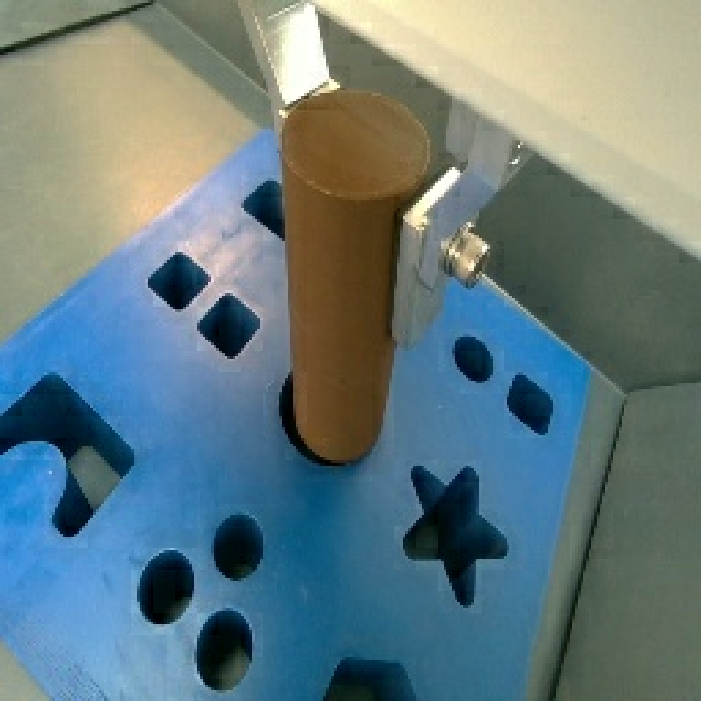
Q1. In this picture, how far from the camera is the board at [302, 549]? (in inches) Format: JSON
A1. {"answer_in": 6}

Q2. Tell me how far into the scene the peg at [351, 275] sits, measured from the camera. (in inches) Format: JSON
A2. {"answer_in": 5}

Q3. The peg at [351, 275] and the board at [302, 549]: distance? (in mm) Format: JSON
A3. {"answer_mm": 88}

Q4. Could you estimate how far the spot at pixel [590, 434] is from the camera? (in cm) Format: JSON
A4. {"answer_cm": 28}

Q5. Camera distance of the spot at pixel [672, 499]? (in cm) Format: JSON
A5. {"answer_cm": 23}

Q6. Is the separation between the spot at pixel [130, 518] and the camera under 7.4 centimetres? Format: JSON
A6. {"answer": false}

